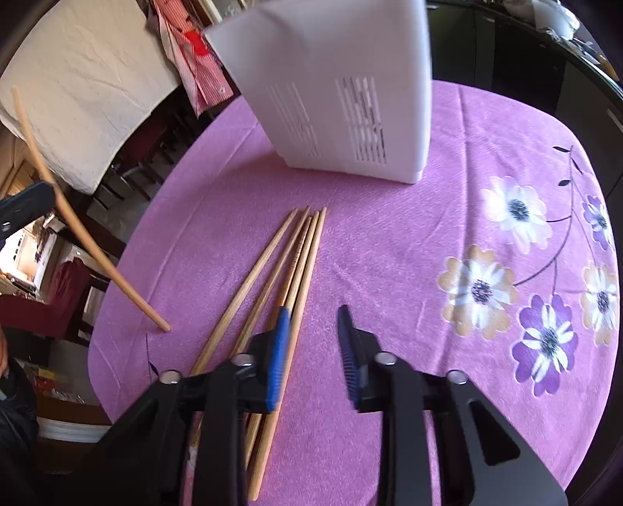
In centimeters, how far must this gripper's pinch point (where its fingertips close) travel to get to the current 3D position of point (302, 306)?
3.3

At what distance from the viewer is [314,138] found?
0.173 meters

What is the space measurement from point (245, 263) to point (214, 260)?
0.036m

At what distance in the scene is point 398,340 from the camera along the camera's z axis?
135 millimetres

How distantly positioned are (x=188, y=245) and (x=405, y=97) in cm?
23.2

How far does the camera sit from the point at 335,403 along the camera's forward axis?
0.129 m

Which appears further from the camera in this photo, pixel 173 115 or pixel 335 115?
pixel 173 115

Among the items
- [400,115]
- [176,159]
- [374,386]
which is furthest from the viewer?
[176,159]

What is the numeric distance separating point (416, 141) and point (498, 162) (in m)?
0.109

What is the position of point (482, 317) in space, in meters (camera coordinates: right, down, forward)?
(0.111, 0.039, 0.121)

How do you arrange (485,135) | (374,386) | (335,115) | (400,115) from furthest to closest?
(485,135) → (335,115) → (400,115) → (374,386)

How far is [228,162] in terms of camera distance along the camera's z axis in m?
0.269

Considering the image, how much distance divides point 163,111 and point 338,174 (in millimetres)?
1826

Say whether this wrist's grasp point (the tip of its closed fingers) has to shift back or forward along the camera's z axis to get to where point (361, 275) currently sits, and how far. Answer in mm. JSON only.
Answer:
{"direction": "forward", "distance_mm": 31}

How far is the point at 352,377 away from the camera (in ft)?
0.257

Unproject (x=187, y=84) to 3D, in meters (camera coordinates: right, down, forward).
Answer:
(-0.571, -0.810, 0.801)

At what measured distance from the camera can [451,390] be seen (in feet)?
0.198

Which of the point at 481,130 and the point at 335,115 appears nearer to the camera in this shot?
the point at 335,115

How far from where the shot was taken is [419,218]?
6.47 inches

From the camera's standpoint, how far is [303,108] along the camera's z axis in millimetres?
146

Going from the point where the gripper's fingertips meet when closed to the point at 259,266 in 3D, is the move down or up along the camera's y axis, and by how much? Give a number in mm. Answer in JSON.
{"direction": "up", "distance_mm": 29}

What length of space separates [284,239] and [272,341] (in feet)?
0.366

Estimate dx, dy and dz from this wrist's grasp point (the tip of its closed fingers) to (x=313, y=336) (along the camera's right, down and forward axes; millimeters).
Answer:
(2, 16, 24)

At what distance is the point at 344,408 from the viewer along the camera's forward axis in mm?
126

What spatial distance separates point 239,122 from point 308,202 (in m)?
0.220

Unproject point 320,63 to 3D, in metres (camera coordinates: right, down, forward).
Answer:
(0.006, -0.111, 0.105)

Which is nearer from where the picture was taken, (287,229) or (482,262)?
(482,262)
